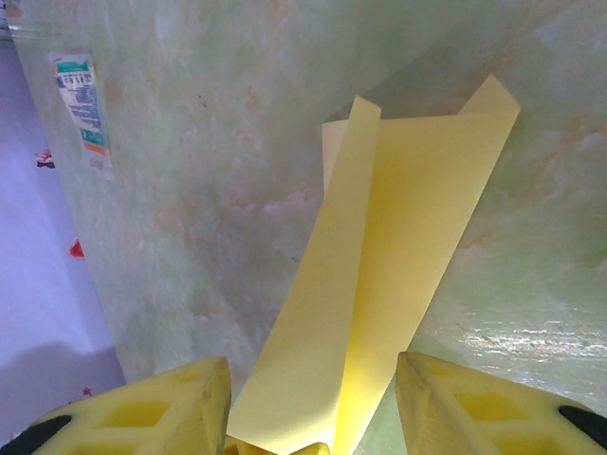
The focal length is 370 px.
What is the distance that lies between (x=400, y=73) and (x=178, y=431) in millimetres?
125

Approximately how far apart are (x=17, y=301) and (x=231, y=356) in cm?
53.3

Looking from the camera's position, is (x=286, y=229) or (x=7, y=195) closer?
(x=286, y=229)

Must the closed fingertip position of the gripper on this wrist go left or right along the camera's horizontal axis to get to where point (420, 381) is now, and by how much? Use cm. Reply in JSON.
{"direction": "right", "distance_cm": 2.1}

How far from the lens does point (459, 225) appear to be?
0.127 m

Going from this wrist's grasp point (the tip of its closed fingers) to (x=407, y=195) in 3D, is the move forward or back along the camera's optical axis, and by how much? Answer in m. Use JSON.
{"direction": "forward", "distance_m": 0.040}

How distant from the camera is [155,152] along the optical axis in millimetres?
298

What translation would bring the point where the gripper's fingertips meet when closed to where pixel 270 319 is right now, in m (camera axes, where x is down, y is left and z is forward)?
(0.021, 0.024, 0.139)

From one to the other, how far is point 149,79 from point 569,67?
26.8cm

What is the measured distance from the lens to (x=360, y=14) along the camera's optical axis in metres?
0.136

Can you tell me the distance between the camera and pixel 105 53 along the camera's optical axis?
325 millimetres

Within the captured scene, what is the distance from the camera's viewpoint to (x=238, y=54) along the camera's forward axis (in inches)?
7.56

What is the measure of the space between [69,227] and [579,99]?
76.8 centimetres

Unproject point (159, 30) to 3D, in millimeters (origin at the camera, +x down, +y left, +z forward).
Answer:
(-132, 98, 245)

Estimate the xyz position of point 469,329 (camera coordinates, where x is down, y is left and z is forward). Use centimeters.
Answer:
(3.7, -6.0, 13.5)

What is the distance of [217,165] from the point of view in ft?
0.768

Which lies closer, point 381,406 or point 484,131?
point 484,131

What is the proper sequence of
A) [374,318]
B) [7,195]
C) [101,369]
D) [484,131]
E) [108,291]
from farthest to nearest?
1. [101,369]
2. [7,195]
3. [108,291]
4. [374,318]
5. [484,131]

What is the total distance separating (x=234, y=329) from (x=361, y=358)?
5.37 inches

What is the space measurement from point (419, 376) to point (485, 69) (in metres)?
0.091

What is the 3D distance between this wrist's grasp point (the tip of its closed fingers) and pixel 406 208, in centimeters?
6.9

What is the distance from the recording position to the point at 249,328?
254 millimetres

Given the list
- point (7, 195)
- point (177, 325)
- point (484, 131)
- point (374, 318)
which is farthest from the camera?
point (7, 195)

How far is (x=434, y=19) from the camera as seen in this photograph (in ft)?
0.385

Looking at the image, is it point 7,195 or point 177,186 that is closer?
point 177,186

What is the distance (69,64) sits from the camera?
14.35 inches

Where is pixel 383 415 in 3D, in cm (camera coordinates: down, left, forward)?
(9.2, -3.8, 17.9)
